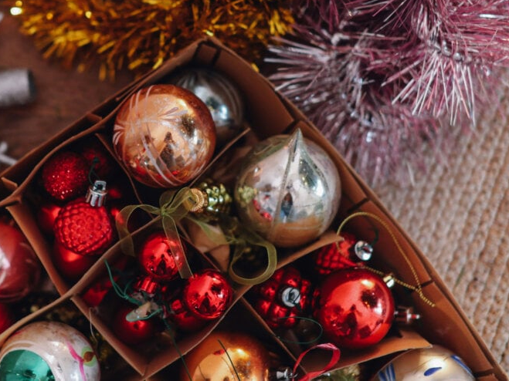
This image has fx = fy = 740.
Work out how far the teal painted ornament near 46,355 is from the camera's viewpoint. It's 17.7 in away.
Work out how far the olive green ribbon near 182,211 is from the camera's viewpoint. It's 18.2 in away.
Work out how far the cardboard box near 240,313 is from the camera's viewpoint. It's 20.0 in away.
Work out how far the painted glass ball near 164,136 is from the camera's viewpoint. It's 17.6 in away.
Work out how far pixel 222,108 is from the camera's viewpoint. It's 19.7 in away.
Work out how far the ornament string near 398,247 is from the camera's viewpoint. It's 18.9 in away.
